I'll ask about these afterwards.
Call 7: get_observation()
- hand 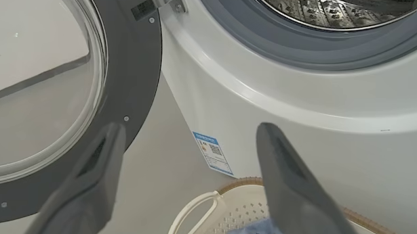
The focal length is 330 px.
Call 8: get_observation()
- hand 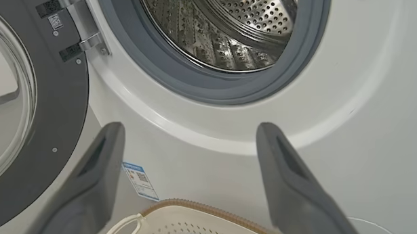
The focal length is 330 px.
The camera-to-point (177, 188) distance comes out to 62.5 centimeters.
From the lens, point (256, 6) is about 66.9 centimeters away.
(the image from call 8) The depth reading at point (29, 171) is 46.7 centimeters.
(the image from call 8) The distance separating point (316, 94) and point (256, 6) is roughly 35.0 centimeters.
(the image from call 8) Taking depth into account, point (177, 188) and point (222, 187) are 11.0 centimeters apart.
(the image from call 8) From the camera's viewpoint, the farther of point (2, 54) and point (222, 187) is point (222, 187).
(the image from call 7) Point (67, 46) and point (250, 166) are 36.4 centimeters apart.
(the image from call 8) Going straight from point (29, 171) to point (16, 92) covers 12.0 centimeters.
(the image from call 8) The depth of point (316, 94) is 38.2 centimeters.
